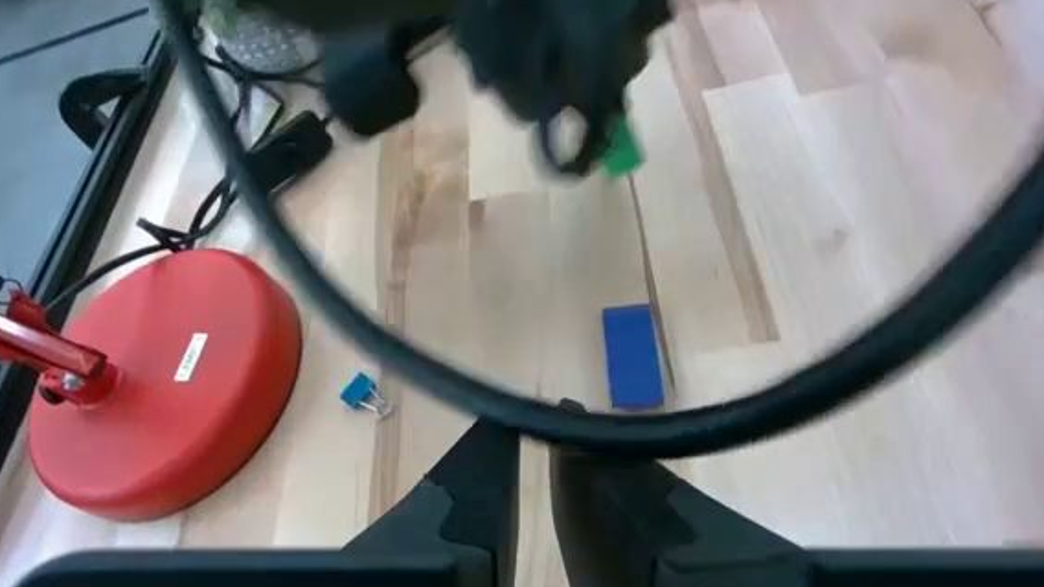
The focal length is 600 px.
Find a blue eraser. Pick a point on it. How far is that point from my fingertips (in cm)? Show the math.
Where the fingertips would meet: pixel (532, 427), depth ≈ 11.0 cm
Blue eraser: pixel (629, 333), depth ≈ 25.0 cm
Ahead = object depth − fingertip depth = 25.0 − 11.0 = 14.0 cm
Right of the fingertips ≈ 5.4 cm
Down from the fingertips ≈ -1.4 cm
Total distance = √(ahead² + right² + down²) = √(14.0² + 5.4² + (-1.4)²) = 15.1 cm
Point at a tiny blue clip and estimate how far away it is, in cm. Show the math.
Pixel: (359, 396)
Opposite edges: (350, 383), (384, 417)
Apparent size = √((384 − 350)² + (417 − 383)²) = 48 px
Physical size ≈ 2.3 cm
Distance from the camera = focal length × physical size ÷ apparent size = 600 × 2.3 ÷ 48 = 28.8 cm
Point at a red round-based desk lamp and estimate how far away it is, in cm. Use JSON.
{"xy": [168, 365], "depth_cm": 29.0}
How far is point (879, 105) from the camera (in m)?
0.280
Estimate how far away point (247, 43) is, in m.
0.411
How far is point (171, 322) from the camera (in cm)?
30.5
